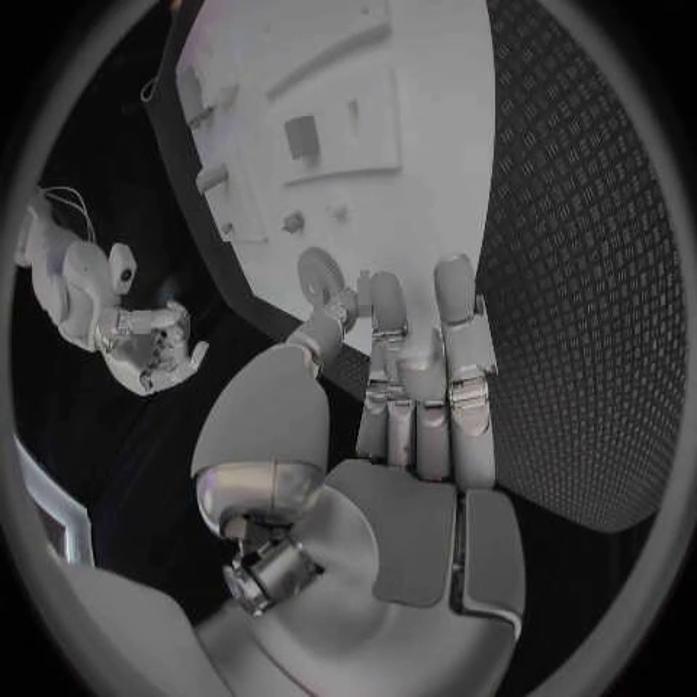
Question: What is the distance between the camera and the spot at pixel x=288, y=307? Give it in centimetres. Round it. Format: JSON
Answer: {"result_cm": 30}

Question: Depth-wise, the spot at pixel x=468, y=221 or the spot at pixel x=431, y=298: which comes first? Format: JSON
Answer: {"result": "spot at pixel x=468, y=221"}

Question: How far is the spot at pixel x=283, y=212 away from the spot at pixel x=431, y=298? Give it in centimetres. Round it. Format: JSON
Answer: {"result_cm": 16}

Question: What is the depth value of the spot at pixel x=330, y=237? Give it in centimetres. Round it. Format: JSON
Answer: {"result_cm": 17}

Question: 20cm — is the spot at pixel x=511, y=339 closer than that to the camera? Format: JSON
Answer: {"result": true}

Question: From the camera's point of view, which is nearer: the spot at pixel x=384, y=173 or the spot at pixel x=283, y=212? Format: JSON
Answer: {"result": "spot at pixel x=384, y=173"}

